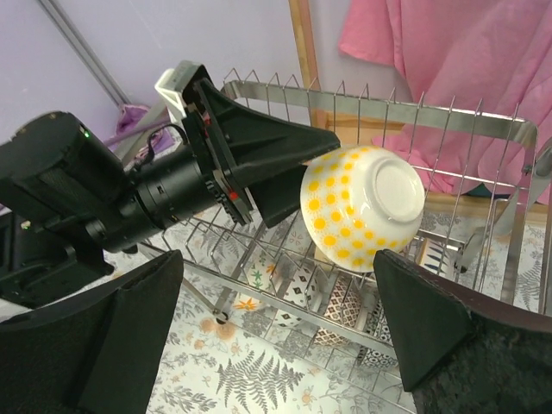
Please say if the bowl @ 363,196 is on the left or right of the tool. -> right
What is the depth gap between the gripper fingertips and the bowl @ 363,196, along the approach direction only? -> 3.7 in
